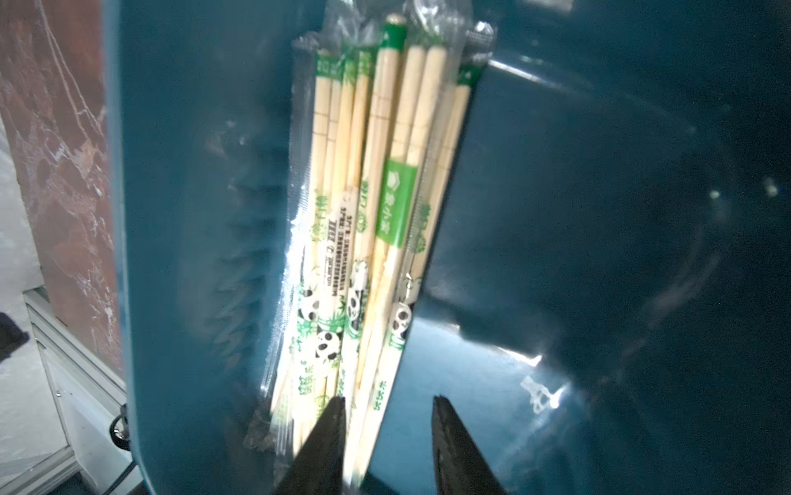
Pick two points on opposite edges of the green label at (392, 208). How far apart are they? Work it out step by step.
Actual size ≈ 2.7 cm
Opposite edges: (386, 242), (402, 163)
Size in the image = √((402 - 386)² + (242 - 163)²) = 81 px
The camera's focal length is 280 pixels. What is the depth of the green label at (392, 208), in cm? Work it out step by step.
Depth = focal length × actual size / size in the image = 280 × 2.7 / 81 = 9.3 cm
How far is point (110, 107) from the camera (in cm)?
6.7
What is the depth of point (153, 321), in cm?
9.6
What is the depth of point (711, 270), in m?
0.074
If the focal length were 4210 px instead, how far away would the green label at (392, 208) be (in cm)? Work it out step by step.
Depth = focal length × actual size / size in the image = 4210 × 2.7 / 81 = 140.3 cm
